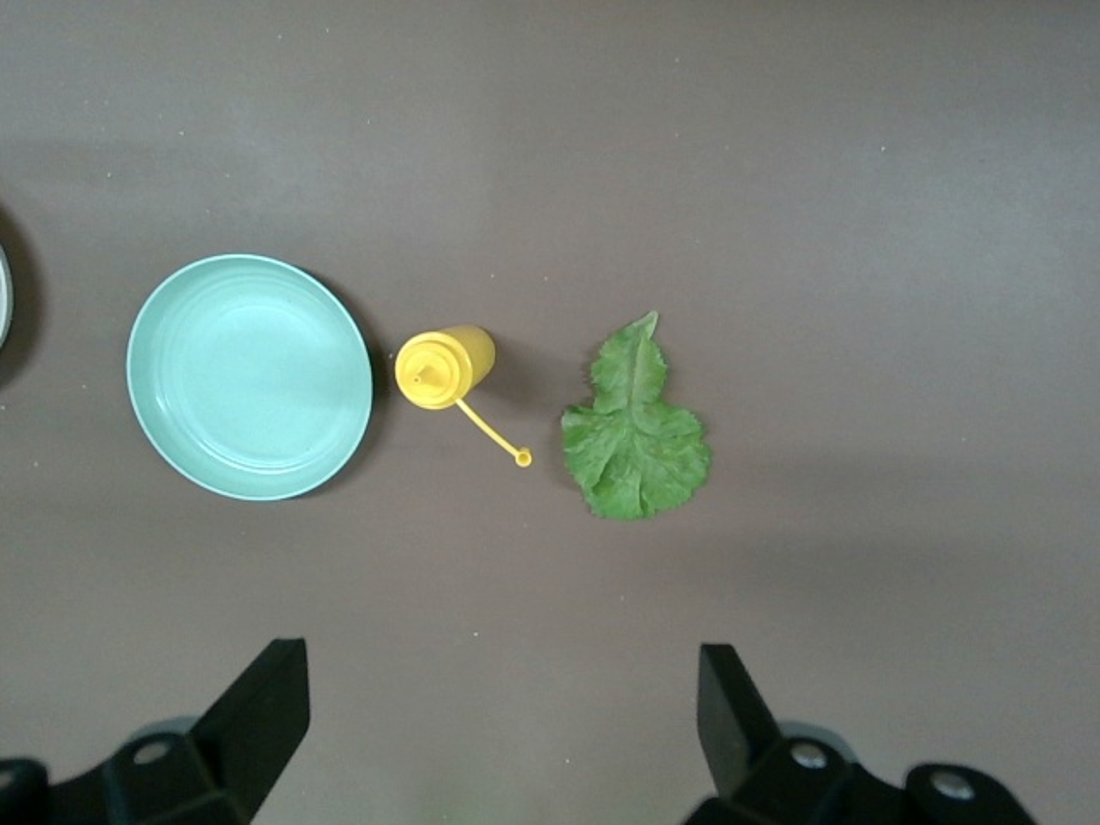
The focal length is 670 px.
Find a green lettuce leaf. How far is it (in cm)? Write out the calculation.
Pixel: (636, 447)
Edges: (598, 357), (661, 511)
Apparent size = √((661 − 598)² + (511 − 357)²) = 166 px
Physical size ≈ 14.1 cm
Distance from the camera = focal length × physical size ÷ apparent size = 670 × 14.1 ÷ 166 = 56.9 cm
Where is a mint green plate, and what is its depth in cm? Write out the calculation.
Pixel: (246, 360)
Edges: (250, 255), (250, 499)
Apparent size = 499 − 255 = 244 px
Physical size ≈ 19.8 cm
Distance from the camera = focal length × physical size ÷ apparent size = 670 × 19.8 ÷ 244 = 54.4 cm
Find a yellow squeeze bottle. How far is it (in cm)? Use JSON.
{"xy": [440, 365], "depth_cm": 39.5}
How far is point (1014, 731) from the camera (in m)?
0.593
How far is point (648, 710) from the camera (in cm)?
60.2
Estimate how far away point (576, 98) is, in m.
0.505
